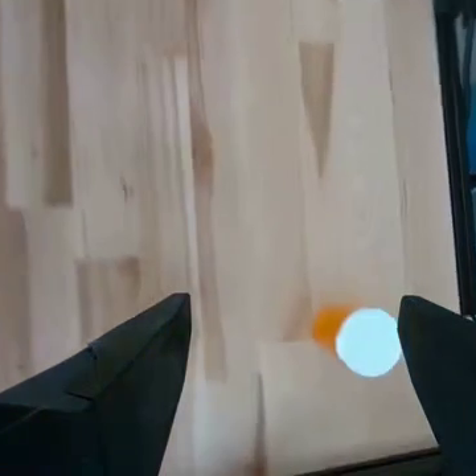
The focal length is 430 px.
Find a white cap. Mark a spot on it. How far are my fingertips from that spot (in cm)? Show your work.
Where the fingertips would meet: at (304, 316), depth ≈ 11.0 cm
White cap: at (369, 351), depth ≈ 30.3 cm
Forward = object depth - fingertip depth = 30.3 - 11.0 = 19.3 cm
Right of the fingertips ≈ 6.4 cm
Down from the fingertips ≈ 5.9 cm
Total distance = √(forward² + right² + down²) = √(19.3² + 6.4² + 5.9²) = 21.2 cm
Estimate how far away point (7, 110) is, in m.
0.311
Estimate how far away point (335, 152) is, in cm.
37.4
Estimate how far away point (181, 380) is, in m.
0.096
